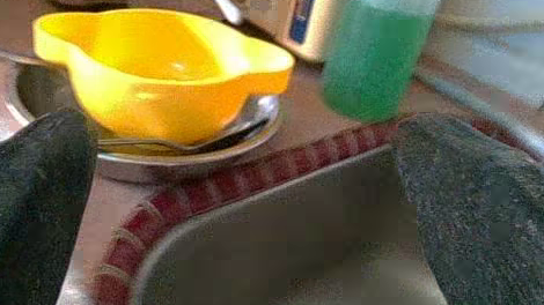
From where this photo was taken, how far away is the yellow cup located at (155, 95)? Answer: 22.8 cm
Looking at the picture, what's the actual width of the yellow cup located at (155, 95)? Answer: 12.6 cm
